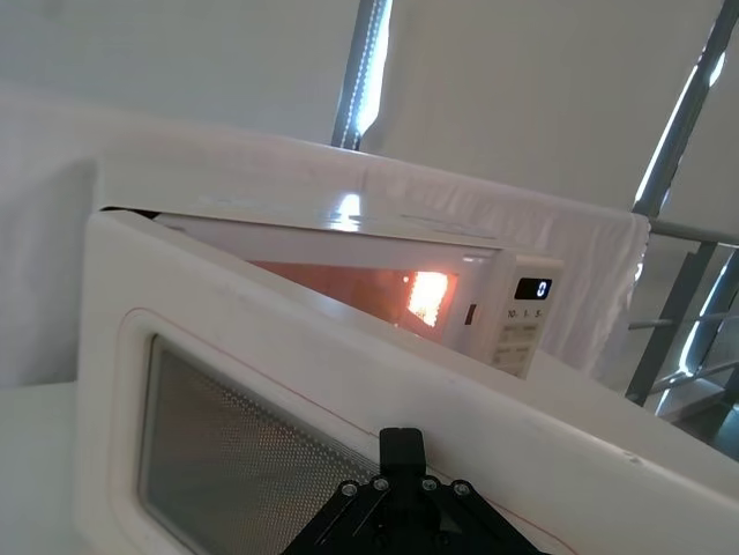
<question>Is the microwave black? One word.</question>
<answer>No</answer>
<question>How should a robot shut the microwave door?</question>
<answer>Push the free edge of the door gently toward the microwave body until it latches.</answer>
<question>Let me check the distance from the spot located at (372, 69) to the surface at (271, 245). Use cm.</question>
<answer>~70.2 centimeters</answer>
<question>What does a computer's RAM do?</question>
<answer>Temporarily holds data in use</answer>
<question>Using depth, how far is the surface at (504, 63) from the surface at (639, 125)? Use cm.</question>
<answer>~66.0 centimeters</answer>
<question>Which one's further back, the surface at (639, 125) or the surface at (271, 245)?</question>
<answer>The surface at (639, 125)</answer>
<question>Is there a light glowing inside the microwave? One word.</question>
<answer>Yes</answer>
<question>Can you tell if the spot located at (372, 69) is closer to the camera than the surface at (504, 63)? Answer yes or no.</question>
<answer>Yes</answer>
